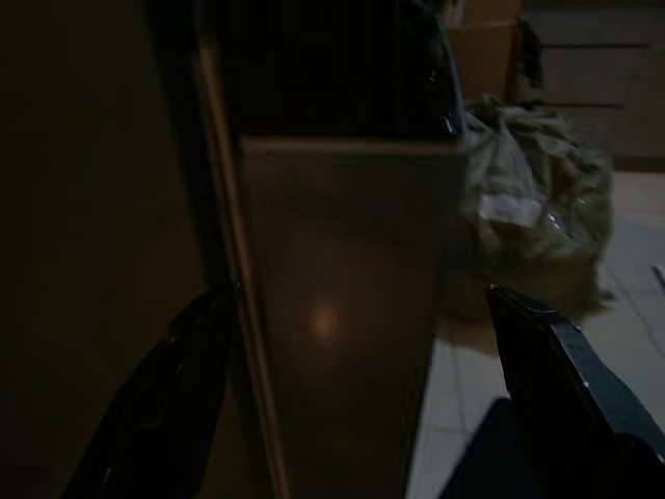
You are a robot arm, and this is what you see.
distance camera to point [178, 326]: 9 cm.
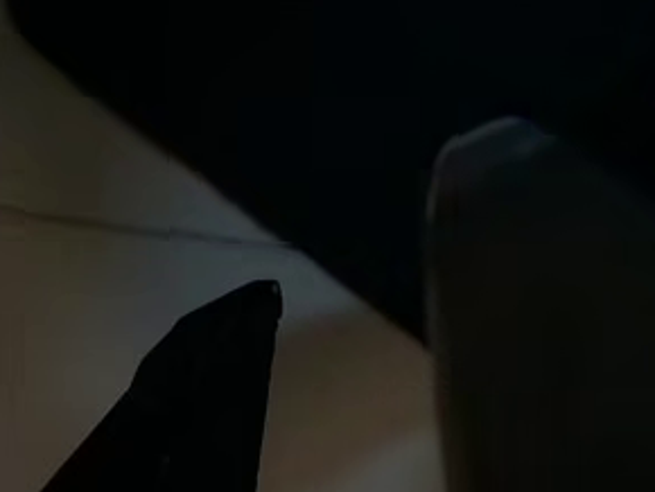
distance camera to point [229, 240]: 61 cm.
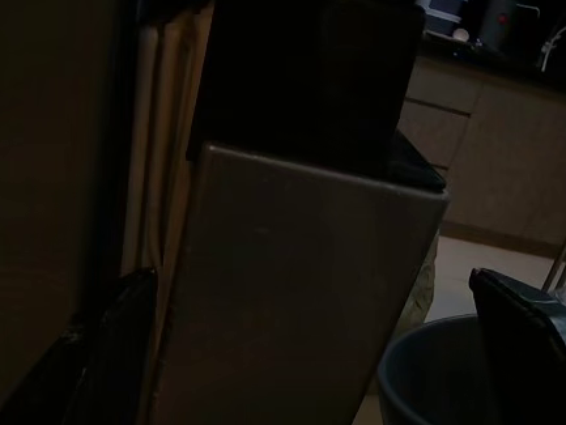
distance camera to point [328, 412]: 12 cm.
